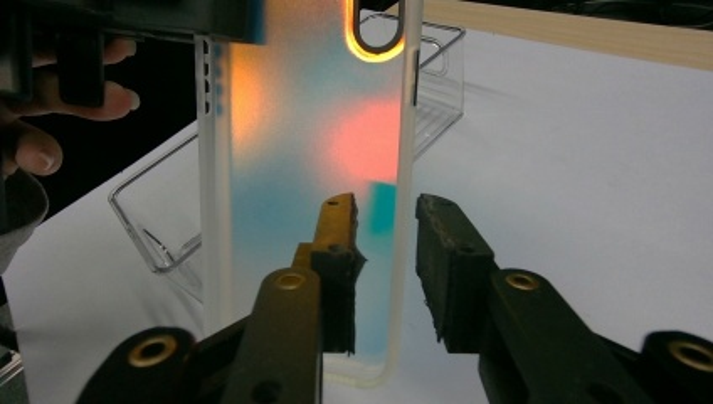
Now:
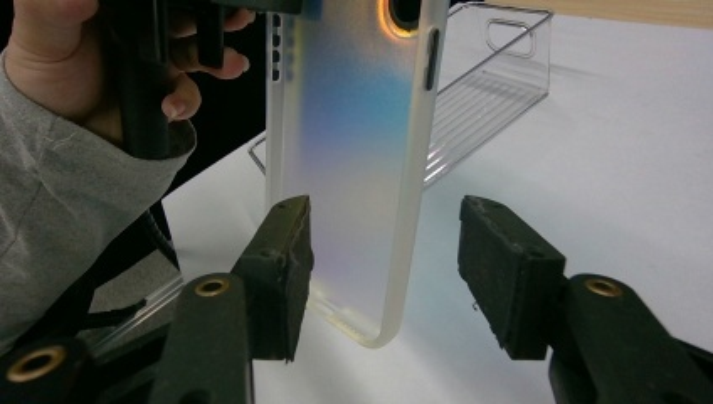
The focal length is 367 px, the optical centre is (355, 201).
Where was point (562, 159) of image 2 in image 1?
[486, 188]
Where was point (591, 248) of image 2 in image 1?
hidden
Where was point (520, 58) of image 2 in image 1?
[434, 75]
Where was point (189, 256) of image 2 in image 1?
[38, 340]
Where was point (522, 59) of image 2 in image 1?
[435, 77]
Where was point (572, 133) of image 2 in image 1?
[492, 159]
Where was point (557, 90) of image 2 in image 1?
[470, 109]
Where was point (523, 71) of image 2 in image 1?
[436, 88]
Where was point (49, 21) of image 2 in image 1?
out of view
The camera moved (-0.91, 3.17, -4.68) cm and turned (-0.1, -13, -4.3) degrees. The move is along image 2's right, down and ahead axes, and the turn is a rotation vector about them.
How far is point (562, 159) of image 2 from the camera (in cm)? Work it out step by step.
Match in image 1: (486, 188)
Lens distortion: small
Without the rotation = (486, 188) rotated by (0.1, 13, 4.3) degrees = (591, 200)
Shift in y = 200 − 159 = 41 px
Pixels from centre = 200 − 201 = -1 px
Depth = (focal length × move down − pixels from centre × move ahead) ÷ shift = (367 × 3.17 − (-1) × (-4.68)) ÷ 41 = (1163.39 − 4.68) ÷ 41 = 1158.71 ÷ 41 = 28.3 cm
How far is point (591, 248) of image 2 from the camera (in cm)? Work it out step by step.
Match in image 1: hidden, so can't triangulate
Depth by eye ≈ 22.2 cm
